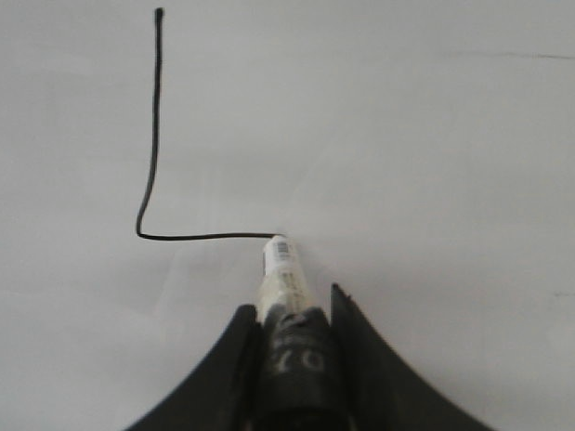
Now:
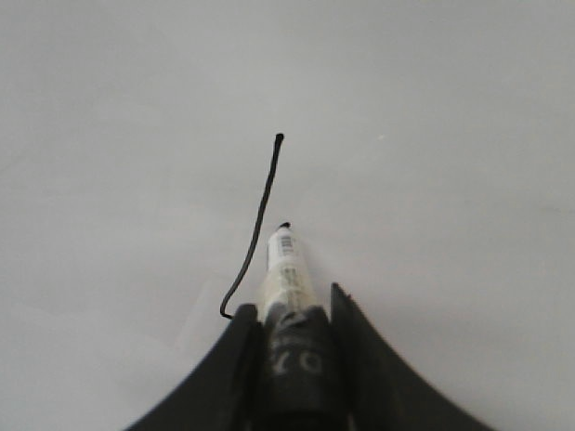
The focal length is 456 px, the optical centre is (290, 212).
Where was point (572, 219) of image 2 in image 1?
[471, 62]
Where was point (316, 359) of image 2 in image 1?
on the gripper
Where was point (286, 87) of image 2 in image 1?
out of view
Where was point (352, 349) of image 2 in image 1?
on the gripper
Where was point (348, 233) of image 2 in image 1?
[248, 118]
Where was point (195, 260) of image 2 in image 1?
[98, 176]
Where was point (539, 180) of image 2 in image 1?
[431, 21]
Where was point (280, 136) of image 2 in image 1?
[157, 12]
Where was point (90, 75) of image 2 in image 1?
out of view
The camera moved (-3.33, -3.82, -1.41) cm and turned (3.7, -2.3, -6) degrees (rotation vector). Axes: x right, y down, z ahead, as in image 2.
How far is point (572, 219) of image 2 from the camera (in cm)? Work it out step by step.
In image 1: (471, 62)
Lens distortion: small
With the camera's turn undone = (471, 62) rotated by (-3.7, 2.3, 6) degrees = (502, 112)
Parallax in y = 112 - 219 = -107 px
Pixels from centre = 112 - 212 = -100 px
Depth = (focal length × move down - pixels from centre × move ahead) / parallax = (456 × (-3.82) - (-100) × (-1.41)) / (-107) = (-1741.92 - 141) / (-107) = -1882.92 / (-107) = 17.6 cm
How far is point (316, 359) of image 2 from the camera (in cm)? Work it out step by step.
In image 1: it moves with the camera, so can't triangulate
Depth by eye ≈ 8.5 cm
